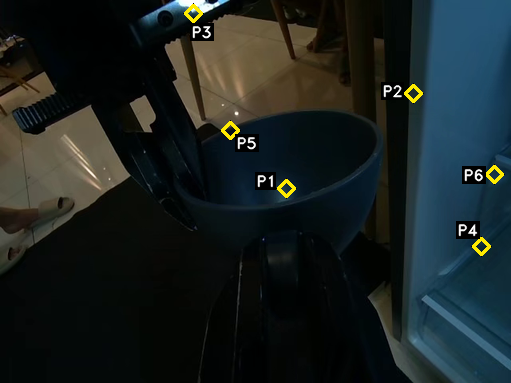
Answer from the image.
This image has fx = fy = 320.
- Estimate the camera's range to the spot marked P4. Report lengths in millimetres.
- I'd say 463mm.
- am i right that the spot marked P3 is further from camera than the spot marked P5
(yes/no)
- no
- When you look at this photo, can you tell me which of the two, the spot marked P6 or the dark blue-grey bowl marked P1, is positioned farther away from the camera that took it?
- The spot marked P6, it's more distant.
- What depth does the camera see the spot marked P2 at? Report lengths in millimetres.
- That's 239mm.
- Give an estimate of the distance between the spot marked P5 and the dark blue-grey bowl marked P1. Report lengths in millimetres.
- Looks like 44mm.
